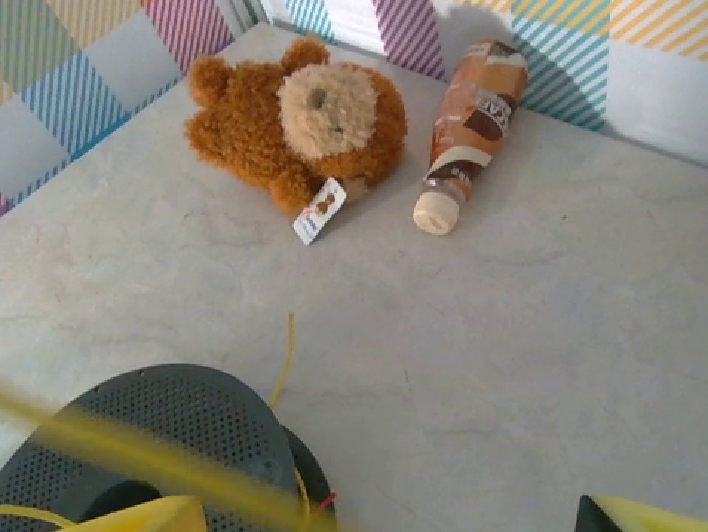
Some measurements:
[request] Picture this frame reflected across its horizontal center line. On which side of the brown teddy bear, left or right, does the small bottle at x=487, y=86 land?
Options: left | right
[reply] right
[request] Nudging the small bottle at x=487, y=86 so it sits nearer the image's vertical centre line means moving it which way, right or left?
Options: right | left
[reply] left
